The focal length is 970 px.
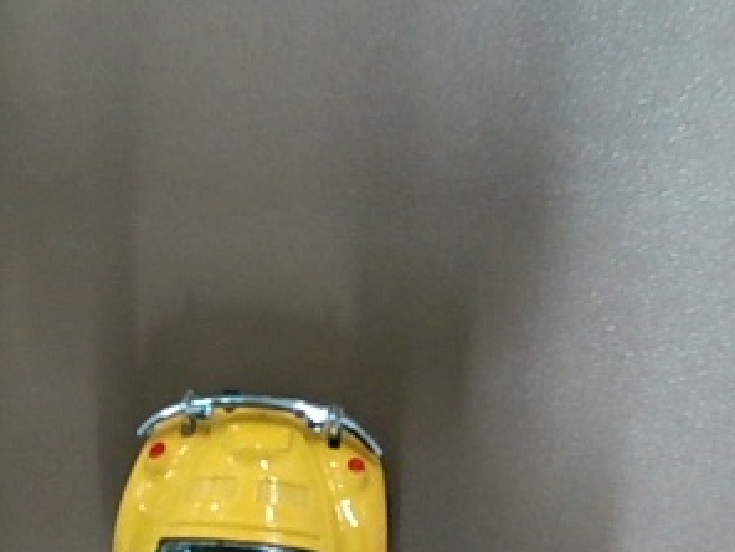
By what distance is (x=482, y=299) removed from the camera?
0.161 meters

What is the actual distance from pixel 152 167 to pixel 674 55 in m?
0.085

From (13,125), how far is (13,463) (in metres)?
0.061

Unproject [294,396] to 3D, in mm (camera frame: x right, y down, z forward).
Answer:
(-13, 21, 165)

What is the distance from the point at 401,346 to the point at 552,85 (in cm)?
4.8

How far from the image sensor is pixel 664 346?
160 mm

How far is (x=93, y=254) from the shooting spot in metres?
0.164

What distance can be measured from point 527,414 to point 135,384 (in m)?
0.068

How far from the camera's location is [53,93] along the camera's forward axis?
0.161 metres

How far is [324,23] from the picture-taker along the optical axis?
0.515 ft

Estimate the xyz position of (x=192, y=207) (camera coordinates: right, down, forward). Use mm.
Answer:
(-30, -11, 162)

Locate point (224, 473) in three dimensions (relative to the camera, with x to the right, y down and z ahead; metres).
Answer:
(-0.022, 0.030, 0.145)

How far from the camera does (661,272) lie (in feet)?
0.520

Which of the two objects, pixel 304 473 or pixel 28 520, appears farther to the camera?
pixel 28 520

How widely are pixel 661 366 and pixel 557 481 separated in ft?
0.084

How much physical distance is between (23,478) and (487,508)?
8.4 cm

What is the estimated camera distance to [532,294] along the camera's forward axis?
16.0 cm

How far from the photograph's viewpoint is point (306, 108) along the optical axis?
6.25 inches

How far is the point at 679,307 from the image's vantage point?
15.9 cm
